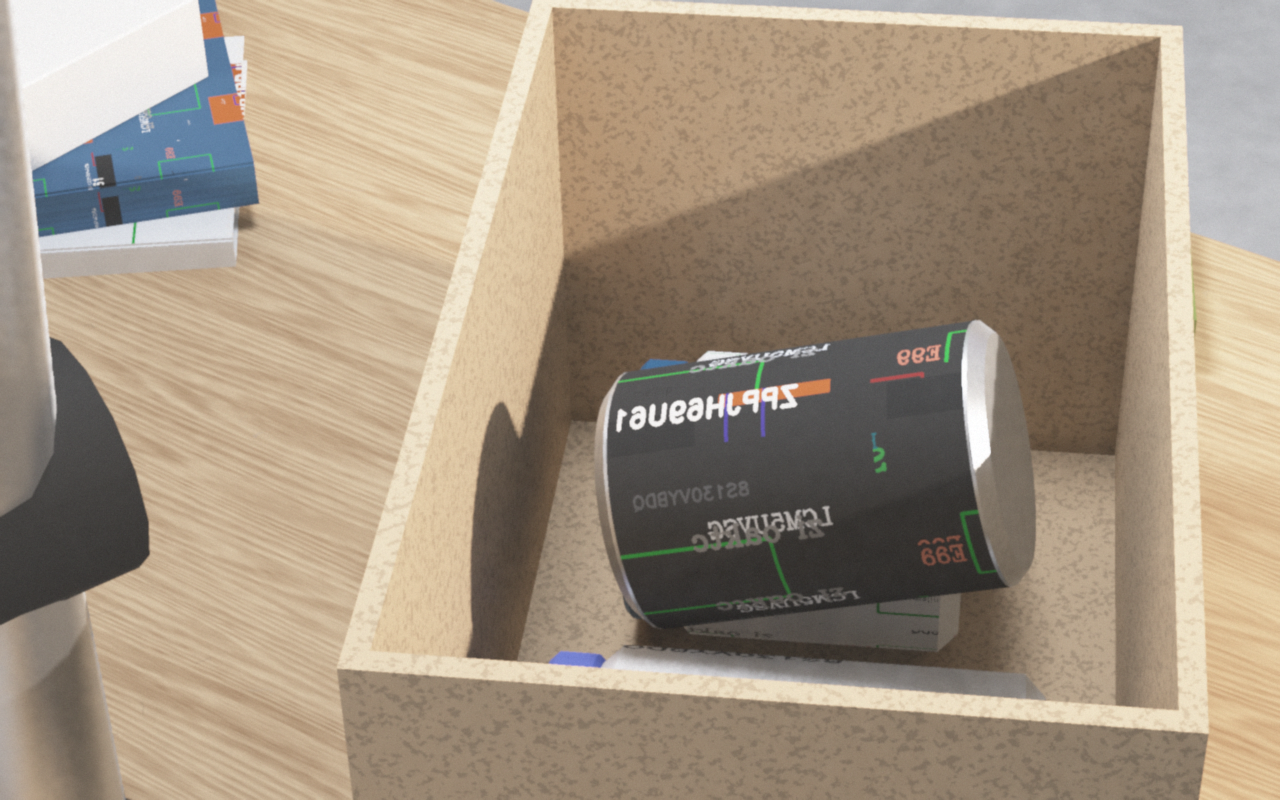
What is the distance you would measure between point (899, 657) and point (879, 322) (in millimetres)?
118

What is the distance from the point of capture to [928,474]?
2.487 ft

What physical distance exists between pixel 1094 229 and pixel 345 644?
1.131ft

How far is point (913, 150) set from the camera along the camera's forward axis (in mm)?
908

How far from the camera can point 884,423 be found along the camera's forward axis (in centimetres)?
76.3

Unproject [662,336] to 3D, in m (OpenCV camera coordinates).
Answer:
(0.008, -0.021, 0.968)

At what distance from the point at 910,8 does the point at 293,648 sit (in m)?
1.981

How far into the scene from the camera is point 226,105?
3.620 feet

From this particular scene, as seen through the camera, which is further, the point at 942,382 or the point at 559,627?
the point at 559,627

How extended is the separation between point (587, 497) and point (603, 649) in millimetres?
73

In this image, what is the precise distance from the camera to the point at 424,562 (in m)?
0.734

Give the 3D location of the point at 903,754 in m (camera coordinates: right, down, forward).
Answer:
(0.061, 0.082, 0.661)

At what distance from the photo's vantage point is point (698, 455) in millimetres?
778

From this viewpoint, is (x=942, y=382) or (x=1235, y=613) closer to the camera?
(x=942, y=382)

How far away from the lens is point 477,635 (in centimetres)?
82.4

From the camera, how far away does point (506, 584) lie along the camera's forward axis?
873 millimetres

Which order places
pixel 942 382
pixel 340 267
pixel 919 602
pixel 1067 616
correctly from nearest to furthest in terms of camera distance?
1. pixel 942 382
2. pixel 919 602
3. pixel 1067 616
4. pixel 340 267
